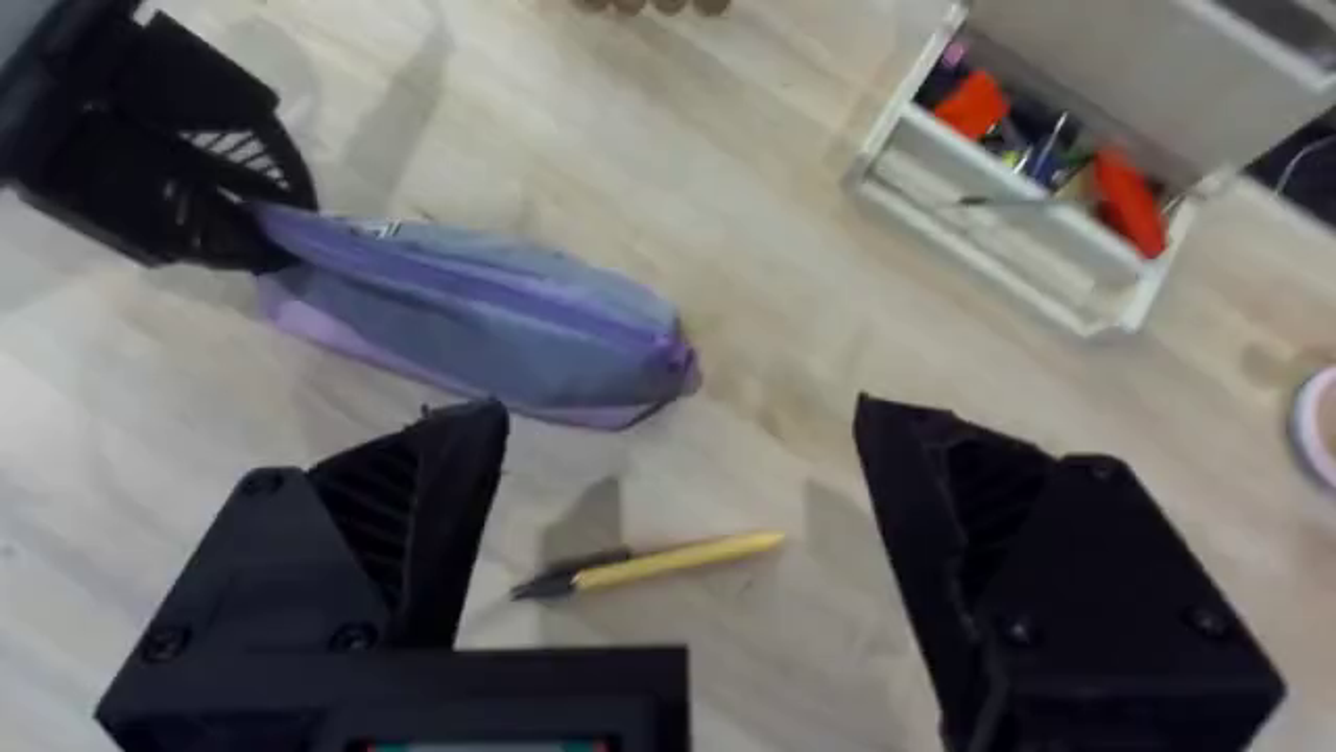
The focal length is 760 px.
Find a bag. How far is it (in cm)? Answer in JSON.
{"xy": [474, 312], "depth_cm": 33.2}
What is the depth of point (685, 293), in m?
0.441
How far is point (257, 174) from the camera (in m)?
0.339
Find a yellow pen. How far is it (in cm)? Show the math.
Location: (614, 567)
Edges: (513, 590), (776, 533)
Span in the image = √((776 - 513)² + (590 - 533)²) = 269 px
Actual span ≈ 14.1 cm
Depth = focal length × actual span / span in the image = 760 × 14.1 / 269 = 39.8 cm
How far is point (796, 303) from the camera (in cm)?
44.7
